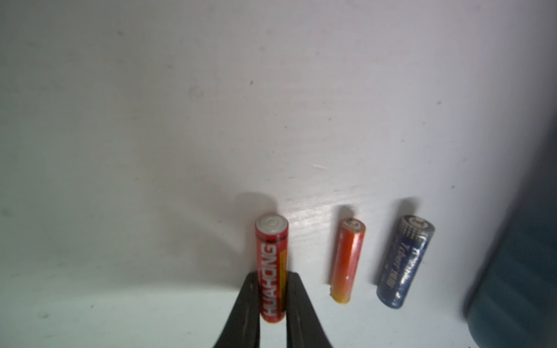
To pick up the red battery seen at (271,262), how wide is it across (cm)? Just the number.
1.2
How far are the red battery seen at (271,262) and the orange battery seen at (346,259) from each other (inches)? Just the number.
1.5
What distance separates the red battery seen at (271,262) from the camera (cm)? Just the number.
7.7
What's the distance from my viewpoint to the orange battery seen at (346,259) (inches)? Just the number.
3.6
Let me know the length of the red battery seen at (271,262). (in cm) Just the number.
4.9
